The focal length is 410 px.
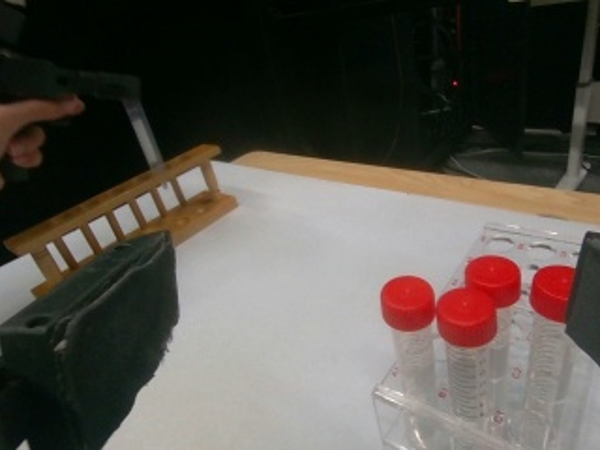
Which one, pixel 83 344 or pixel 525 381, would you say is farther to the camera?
pixel 525 381

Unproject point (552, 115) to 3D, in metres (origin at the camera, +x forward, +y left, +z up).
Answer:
(1.877, -1.222, 0.532)

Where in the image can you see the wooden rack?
[128,212]

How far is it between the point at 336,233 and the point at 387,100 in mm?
1261

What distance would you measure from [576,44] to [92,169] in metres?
1.962

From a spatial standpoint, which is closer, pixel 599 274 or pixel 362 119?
pixel 599 274

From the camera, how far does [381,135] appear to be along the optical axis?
1.665m

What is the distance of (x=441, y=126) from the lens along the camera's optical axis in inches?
72.23

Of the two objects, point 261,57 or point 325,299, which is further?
point 261,57

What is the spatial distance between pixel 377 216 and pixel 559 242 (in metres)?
0.225

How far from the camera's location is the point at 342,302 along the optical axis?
344 mm

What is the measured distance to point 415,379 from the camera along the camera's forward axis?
0.171 meters

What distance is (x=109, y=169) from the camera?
4.114ft

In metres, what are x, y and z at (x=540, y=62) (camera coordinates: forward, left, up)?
(1.779, -1.105, 0.745)

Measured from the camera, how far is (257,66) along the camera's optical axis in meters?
1.636

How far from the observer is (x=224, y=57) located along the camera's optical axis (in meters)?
1.517

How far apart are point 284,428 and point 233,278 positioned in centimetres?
18.0

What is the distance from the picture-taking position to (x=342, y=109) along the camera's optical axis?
1.679 meters
